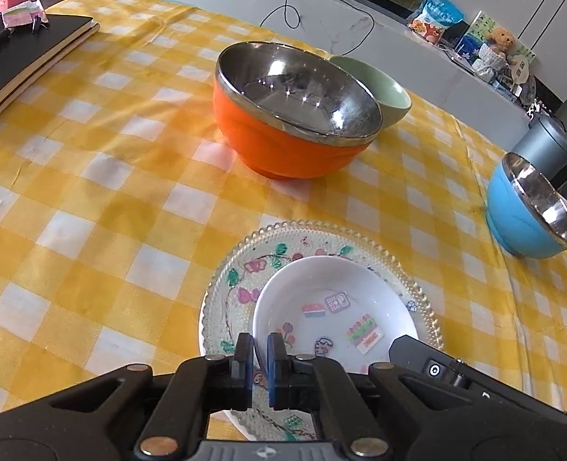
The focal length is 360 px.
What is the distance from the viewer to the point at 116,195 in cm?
21.2

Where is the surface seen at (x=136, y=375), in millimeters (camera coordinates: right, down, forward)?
(-39, 38, 84)

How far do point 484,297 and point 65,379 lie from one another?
12.60 inches

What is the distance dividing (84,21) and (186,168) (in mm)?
244

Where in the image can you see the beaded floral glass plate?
(418,298)

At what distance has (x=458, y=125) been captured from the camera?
1.683ft

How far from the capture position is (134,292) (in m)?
0.179

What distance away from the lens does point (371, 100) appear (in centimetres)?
26.7

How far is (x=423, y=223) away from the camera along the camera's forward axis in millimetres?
309

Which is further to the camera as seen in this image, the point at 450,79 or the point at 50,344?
the point at 450,79

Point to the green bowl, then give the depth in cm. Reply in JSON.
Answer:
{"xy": [388, 90], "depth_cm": 36.9}

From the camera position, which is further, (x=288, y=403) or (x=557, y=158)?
(x=557, y=158)

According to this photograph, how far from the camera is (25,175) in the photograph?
19.5cm

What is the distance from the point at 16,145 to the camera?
206 mm

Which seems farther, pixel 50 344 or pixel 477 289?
pixel 477 289

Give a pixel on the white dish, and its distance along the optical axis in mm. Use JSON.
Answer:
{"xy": [335, 315], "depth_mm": 190}

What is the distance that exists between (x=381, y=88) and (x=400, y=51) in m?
1.202

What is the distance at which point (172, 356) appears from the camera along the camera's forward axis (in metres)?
0.167

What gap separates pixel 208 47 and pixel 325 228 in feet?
0.933

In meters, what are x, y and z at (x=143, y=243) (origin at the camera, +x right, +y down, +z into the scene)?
(-0.082, 0.007, 0.199)

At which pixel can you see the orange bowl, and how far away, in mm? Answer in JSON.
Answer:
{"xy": [291, 128], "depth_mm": 204}
